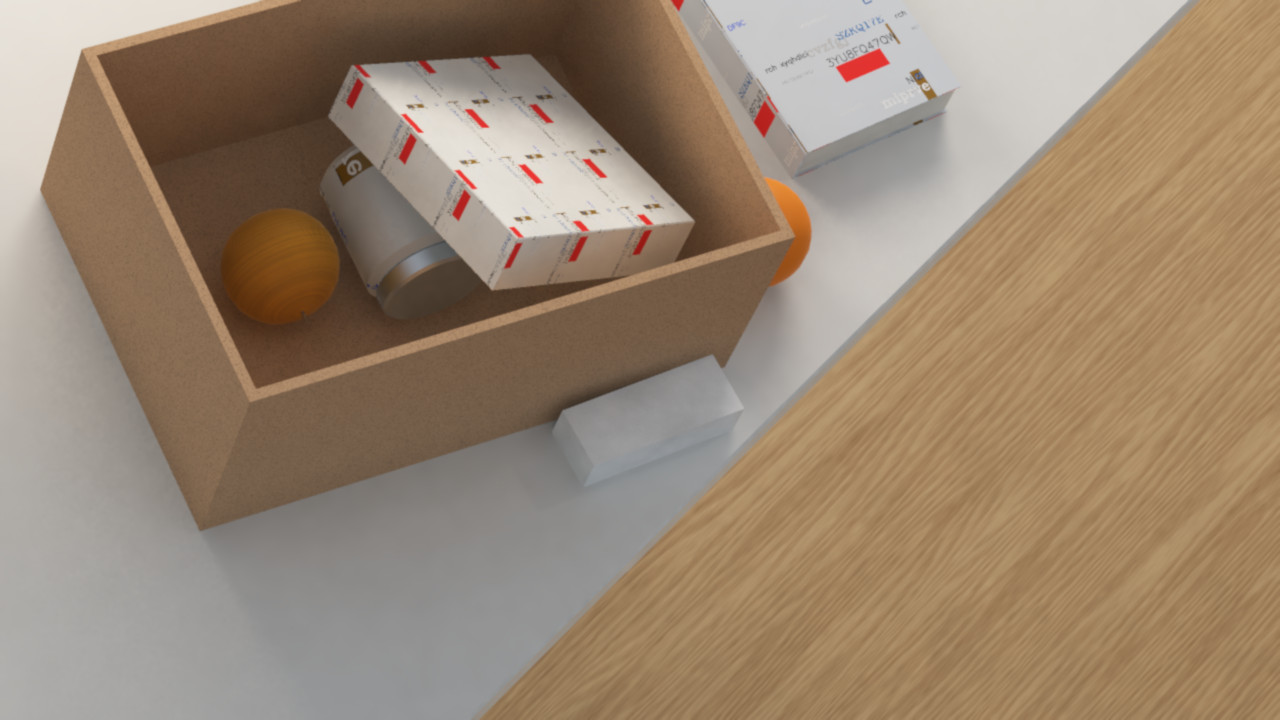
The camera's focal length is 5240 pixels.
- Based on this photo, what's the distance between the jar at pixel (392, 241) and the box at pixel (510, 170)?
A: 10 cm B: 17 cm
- A
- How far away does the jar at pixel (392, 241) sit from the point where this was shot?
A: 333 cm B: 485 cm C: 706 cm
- A
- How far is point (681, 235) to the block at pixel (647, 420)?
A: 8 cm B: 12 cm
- B
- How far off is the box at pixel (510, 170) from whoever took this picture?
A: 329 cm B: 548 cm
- A
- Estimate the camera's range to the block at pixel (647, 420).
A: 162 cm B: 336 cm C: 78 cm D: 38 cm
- B
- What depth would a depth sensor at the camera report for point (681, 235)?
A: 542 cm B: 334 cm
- B
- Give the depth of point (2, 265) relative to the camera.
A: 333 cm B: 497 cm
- A
